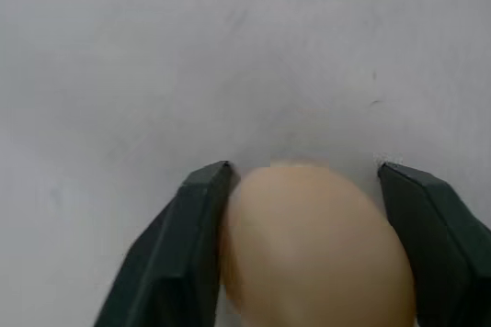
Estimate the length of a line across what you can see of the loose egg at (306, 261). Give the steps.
True size: about 3.9 cm
Edges: (220, 263), (408, 260)
Apparent size = sqrt((408 - 220)^2 + (263 - 260)^2) = 188 px
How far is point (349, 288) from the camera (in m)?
0.067
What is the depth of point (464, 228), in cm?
6.6
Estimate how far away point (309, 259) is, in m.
0.067
